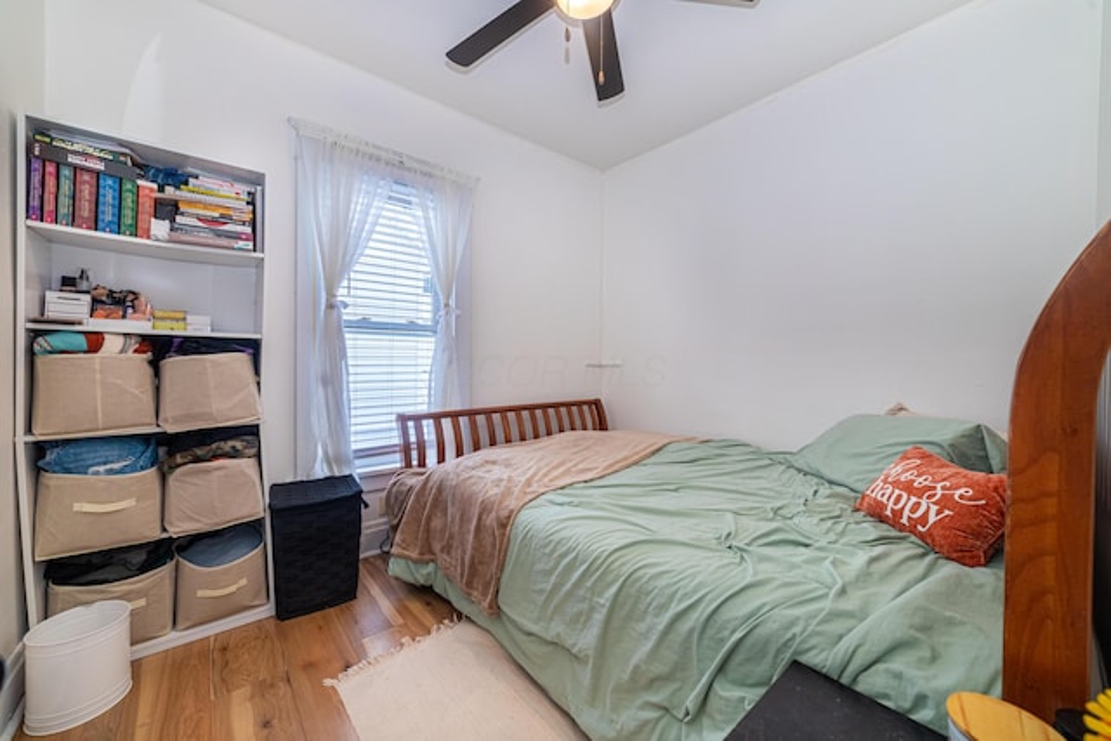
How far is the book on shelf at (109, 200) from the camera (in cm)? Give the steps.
Edge pixels: (109, 175), (107, 233)
Actual size ≈ 21.3 cm
Apparent size = √((109 − 107)² + (233 − 175)²) = 58 px
Focal length ≈ 420 px
Distance from the camera = focal length × actual size / apparent size = 420 × 21.3 / 58 = 154.2 cm
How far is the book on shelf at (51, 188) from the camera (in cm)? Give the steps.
Edge pixels: (50, 160), (48, 223)
Actual size ≈ 21.7 cm
Apparent size = √((50 − 48)² + (223 − 160)²) = 63 px
Distance from the camera = focal length × actual size / apparent size = 420 × 21.7 / 63 = 144.7 cm
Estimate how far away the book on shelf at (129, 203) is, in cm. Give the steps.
Edge pixels: (128, 179), (127, 236)
Actual size ≈ 21.5 cm
Apparent size = √((128 − 127)² + (236 − 179)²) = 57 px
Distance from the camera = focal length × actual size / apparent size = 420 × 21.5 / 57 = 158.4 cm
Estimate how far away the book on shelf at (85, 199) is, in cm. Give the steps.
Edge pixels: (86, 169), (84, 229)
Actual size ≈ 21.4 cm
Apparent size = √((86 − 84)² + (229 − 169)²) = 60 px
Distance from the camera = focal length × actual size / apparent size = 420 × 21.4 / 60 = 149.8 cm
